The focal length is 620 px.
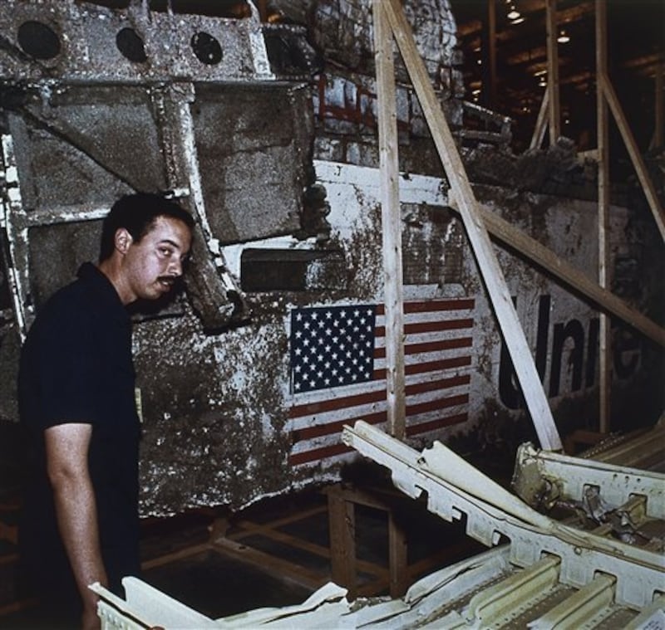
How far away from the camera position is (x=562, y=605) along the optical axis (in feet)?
6.06

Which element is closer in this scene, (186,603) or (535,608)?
(535,608)

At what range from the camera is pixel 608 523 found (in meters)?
2.57

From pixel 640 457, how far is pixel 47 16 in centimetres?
381

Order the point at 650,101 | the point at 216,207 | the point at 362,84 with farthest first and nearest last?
the point at 650,101 > the point at 362,84 > the point at 216,207

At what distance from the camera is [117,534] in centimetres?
226

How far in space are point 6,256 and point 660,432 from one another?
3889 mm

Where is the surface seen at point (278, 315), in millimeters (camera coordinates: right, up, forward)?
(-325, -5, 3777)

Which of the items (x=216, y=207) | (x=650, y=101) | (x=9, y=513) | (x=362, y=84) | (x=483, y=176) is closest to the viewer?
(x=216, y=207)

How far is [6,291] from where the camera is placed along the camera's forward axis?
296cm

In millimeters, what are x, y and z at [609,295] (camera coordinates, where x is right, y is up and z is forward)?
(2005, 144, 4512)

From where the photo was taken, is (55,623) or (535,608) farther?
(55,623)

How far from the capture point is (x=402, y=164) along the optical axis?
454cm

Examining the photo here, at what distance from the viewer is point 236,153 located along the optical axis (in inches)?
140

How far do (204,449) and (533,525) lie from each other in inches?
74.7

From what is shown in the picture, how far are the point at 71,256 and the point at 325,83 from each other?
1933mm

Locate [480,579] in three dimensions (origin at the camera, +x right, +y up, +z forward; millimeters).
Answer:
(507, -911, 2143)

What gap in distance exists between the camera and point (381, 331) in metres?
4.33

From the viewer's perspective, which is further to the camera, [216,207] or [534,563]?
[216,207]

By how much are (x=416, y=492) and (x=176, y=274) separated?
1303 millimetres

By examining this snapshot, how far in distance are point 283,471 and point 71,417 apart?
6.81ft

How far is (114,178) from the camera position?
314cm

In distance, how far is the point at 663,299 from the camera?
307 inches
